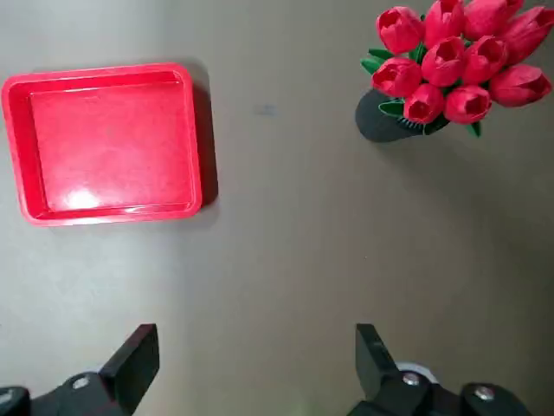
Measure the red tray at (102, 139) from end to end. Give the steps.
Real size ≈ 32.9 cm
Opposite edges: (11, 154), (196, 138)
Size in pixels = √((196 − 11)² + (154 − 138)²) = 186 px
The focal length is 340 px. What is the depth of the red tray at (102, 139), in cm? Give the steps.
Distance = focal length × real size / size in pixels = 340 × 32.9 / 186 = 60.1 cm
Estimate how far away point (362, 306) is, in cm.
63.7
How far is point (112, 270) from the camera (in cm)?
64.0
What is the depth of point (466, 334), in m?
0.64
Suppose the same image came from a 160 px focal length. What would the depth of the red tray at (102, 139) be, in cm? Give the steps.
Distance = focal length × real size / size in pixels = 160 × 32.9 / 186 = 28.3 cm
